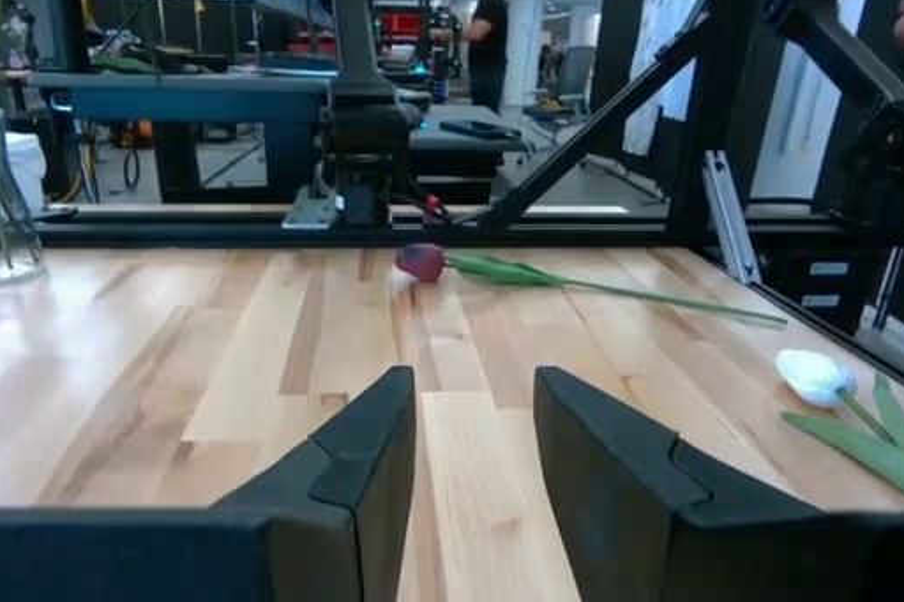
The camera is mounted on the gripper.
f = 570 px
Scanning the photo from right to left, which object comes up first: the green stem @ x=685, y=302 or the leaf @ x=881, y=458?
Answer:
The leaf
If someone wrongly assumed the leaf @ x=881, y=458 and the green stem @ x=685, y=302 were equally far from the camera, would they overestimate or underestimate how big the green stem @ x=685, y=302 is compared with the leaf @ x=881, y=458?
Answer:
Underestimate
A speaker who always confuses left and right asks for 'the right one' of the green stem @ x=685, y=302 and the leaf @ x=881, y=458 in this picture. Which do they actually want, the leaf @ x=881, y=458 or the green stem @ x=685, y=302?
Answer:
The green stem
